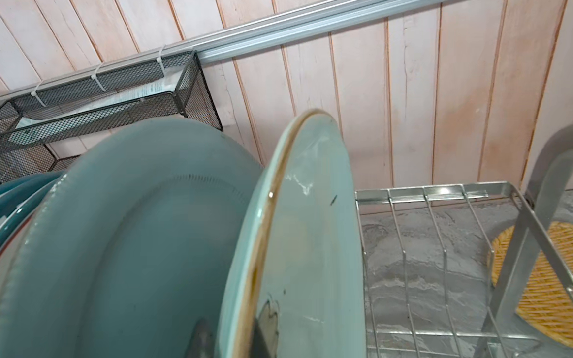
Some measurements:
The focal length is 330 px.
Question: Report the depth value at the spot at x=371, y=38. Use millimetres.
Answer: 485 millimetres

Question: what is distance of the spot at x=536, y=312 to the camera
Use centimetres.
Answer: 51.0 centimetres

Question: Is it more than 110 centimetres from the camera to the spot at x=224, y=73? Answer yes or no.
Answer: no

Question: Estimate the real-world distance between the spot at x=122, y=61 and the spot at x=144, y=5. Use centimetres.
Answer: 8.3 centimetres

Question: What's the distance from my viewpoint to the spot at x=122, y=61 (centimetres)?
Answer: 45.1 centimetres

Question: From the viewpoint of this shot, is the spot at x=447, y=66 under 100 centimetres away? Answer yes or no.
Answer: yes

